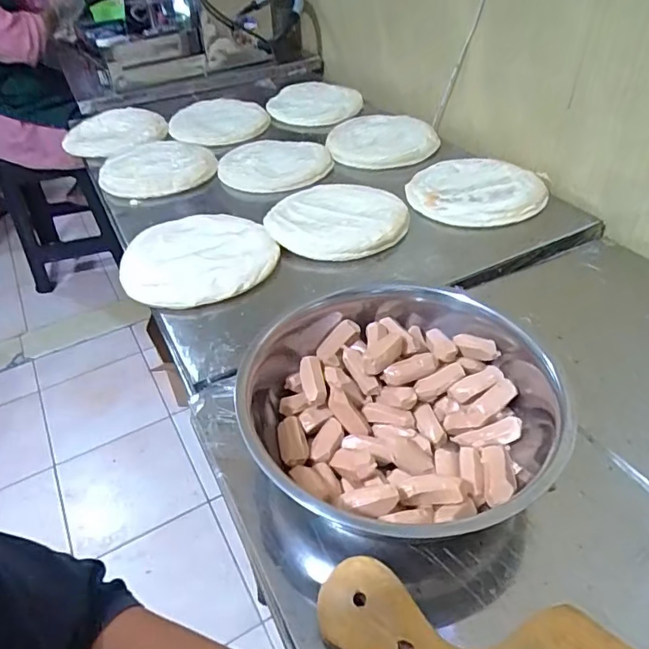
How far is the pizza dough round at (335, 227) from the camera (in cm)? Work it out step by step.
Edge pixels: (262, 222), (409, 222)
Real size ≈ 20.8 cm
Size in pixels = 409 − 262 = 147 px
Focal length ≈ 520 px
Depth = focal length × real size / size in pixels = 520 × 20.8 / 147 = 73.6 cm
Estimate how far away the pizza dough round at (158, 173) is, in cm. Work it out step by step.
Edge pixels: (98, 182), (216, 158)
Real size ≈ 21.4 cm
Size in pixels = √((216 − 98)² + (182 − 158)²) = 120 px
Depth = focal length × real size / size in pixels = 520 × 21.4 / 120 = 92.7 cm
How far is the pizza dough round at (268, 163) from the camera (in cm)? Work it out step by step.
Edge pixels: (217, 167), (333, 167)
Real size ≈ 20.4 cm
Size in pixels = 333 − 217 = 116 px
Depth = focal length × real size / size in pixels = 520 × 20.4 / 116 = 91.4 cm
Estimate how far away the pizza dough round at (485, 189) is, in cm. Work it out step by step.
Edge pixels: (405, 193), (549, 193)
Real size ≈ 21.8 cm
Size in pixels = 549 − 405 = 144 px
Depth = focal length × real size / size in pixels = 520 × 21.8 / 144 = 78.7 cm
